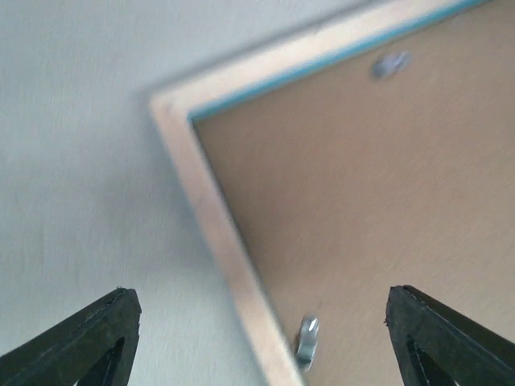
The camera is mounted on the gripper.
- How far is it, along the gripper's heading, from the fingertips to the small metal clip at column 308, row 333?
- approximately 3.9 cm
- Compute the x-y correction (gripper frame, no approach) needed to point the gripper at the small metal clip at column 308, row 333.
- right 2.3 cm, down 5.8 cm
